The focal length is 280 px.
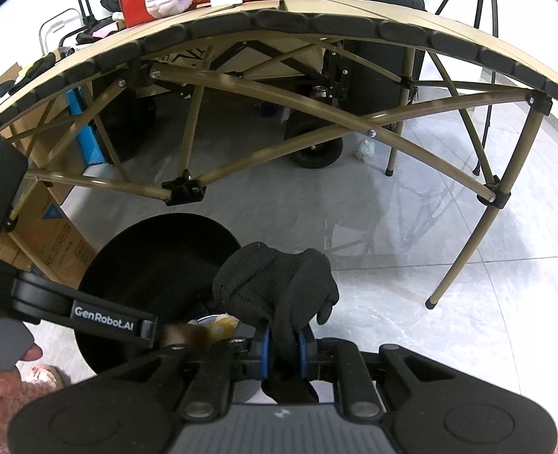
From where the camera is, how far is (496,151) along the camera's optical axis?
90.2 cm

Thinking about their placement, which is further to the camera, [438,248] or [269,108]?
[269,108]

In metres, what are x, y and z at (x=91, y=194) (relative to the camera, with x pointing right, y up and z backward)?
(-0.673, 0.137, -0.852)

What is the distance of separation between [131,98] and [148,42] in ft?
2.33

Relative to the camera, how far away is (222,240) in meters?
0.34

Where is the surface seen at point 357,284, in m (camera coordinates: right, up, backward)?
(0.163, -0.117, -0.563)

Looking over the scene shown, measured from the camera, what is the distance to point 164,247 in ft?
1.23

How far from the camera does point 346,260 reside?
1.978 feet

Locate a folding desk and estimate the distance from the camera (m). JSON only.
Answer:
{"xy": [321, 21], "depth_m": 0.109}

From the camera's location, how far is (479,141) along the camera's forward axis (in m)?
0.32

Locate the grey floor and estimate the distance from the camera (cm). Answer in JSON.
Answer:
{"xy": [414, 282], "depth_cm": 55.3}

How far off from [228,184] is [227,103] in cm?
60.8

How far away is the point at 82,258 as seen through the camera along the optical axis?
23.78 inches

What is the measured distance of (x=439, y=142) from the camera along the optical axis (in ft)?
3.03

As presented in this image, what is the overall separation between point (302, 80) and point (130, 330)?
730mm

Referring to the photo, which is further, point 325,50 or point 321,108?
point 325,50

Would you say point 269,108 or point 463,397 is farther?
point 269,108

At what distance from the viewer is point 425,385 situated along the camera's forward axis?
5.6 centimetres

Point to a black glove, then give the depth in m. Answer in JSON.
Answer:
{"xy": [274, 282], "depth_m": 0.138}

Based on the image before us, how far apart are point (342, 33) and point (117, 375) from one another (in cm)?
16.5
